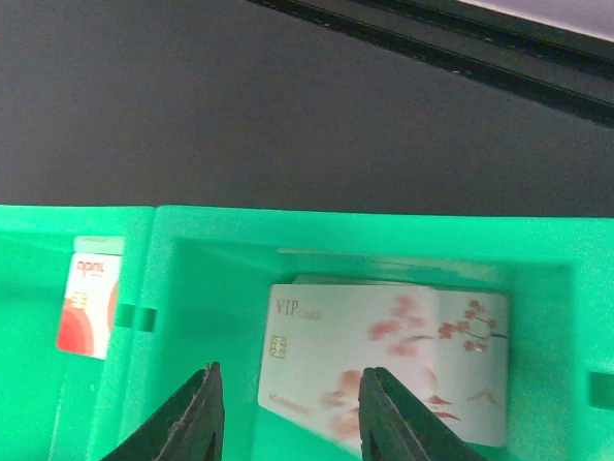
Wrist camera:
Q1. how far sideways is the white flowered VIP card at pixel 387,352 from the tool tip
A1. It comes to 39 mm to the right.

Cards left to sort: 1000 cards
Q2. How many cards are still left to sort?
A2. 1000 cards

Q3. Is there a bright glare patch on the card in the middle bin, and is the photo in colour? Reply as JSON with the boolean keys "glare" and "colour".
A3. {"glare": true, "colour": true}

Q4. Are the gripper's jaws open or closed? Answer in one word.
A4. open

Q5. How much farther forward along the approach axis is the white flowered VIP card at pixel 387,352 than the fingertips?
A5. 56 mm forward.

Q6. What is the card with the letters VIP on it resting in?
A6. a green bin

